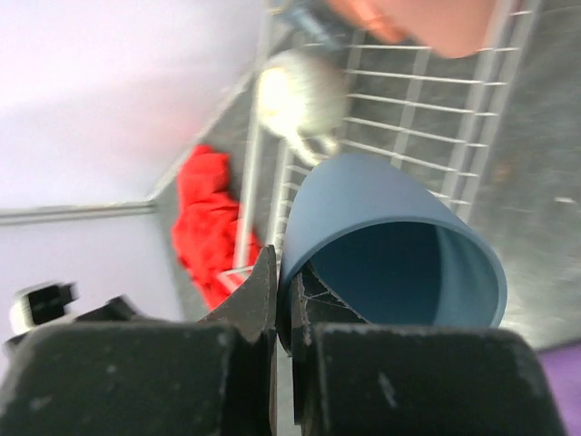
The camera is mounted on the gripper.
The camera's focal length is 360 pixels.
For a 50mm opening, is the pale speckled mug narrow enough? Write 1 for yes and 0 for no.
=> 0
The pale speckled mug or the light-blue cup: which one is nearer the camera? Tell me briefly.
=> The light-blue cup is nearer the lens.
